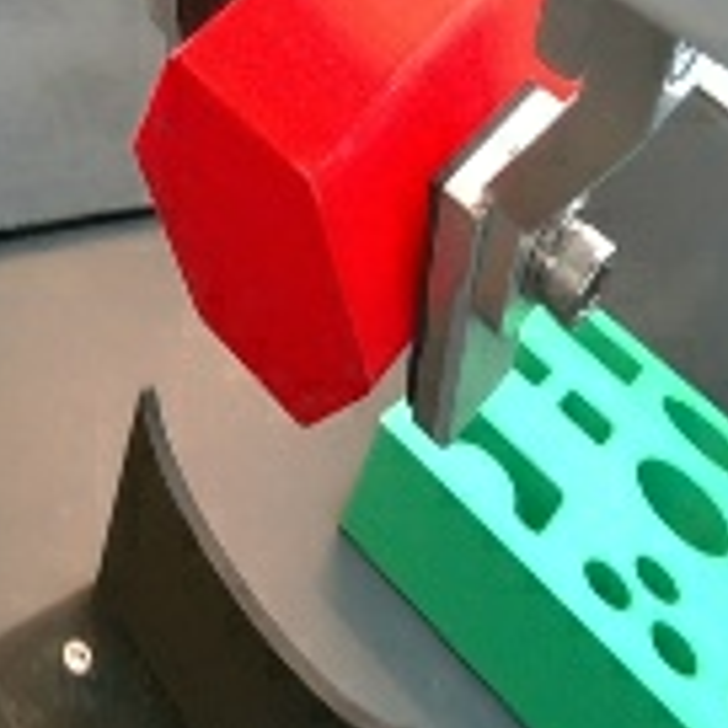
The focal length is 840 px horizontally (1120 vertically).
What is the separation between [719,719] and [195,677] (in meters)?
0.203

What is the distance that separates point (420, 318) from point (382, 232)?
1.7 cm

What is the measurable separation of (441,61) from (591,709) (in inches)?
10.37

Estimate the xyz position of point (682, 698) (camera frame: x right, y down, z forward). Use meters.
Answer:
(0.122, 0.097, 0.327)

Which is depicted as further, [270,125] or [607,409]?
[607,409]

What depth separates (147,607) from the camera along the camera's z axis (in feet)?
0.924

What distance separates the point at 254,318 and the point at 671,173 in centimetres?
51.6

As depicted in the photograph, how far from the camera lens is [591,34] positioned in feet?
0.345

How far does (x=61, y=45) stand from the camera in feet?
1.468

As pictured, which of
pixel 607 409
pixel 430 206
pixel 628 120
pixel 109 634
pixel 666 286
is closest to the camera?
pixel 628 120

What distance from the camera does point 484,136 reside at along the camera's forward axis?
0.127 metres

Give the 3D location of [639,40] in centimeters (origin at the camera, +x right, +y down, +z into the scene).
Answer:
(3.2, -2.8, 10.1)

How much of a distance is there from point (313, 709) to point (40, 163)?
0.948 feet

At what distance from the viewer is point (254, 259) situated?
0.433ft

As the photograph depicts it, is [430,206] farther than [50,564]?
No

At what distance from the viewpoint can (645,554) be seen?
381mm

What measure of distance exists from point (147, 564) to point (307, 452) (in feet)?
0.468

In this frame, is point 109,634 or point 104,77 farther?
point 104,77

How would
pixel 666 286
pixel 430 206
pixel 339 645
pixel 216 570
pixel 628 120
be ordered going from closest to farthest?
1. pixel 628 120
2. pixel 430 206
3. pixel 216 570
4. pixel 339 645
5. pixel 666 286

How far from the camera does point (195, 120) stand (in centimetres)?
12.5

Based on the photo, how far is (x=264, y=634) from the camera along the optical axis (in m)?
0.249

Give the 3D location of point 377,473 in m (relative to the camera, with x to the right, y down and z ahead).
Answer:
(0.005, 0.037, 0.368)

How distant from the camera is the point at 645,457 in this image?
44.0 centimetres
